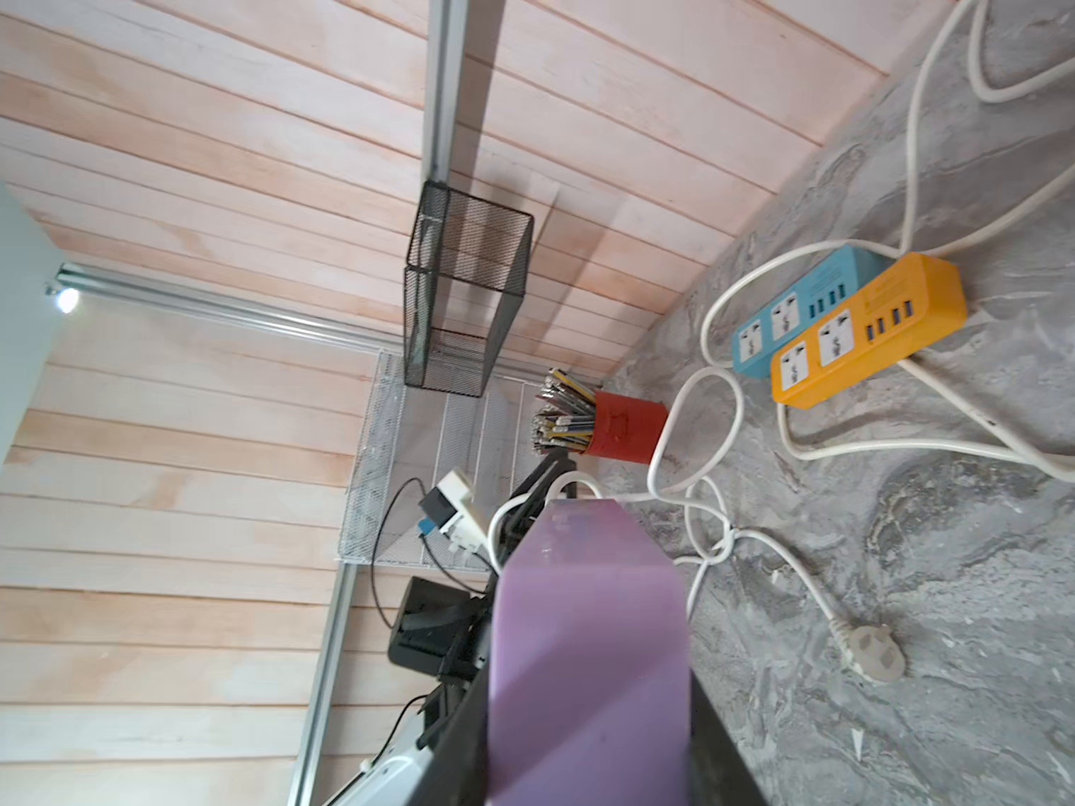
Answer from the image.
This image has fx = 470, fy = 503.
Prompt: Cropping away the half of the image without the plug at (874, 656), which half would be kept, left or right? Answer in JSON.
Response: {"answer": "right"}

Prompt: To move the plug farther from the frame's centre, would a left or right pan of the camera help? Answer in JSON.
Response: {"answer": "left"}

